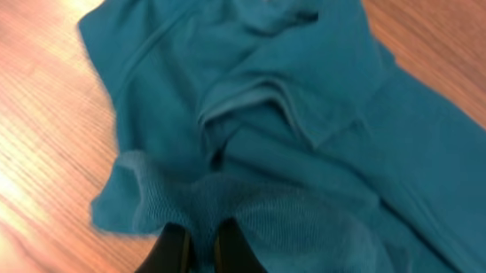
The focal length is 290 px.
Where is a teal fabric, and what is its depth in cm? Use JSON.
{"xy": [277, 113], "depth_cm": 24.6}
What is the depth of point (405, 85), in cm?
27.4
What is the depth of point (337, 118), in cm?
24.6
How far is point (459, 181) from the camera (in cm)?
28.4
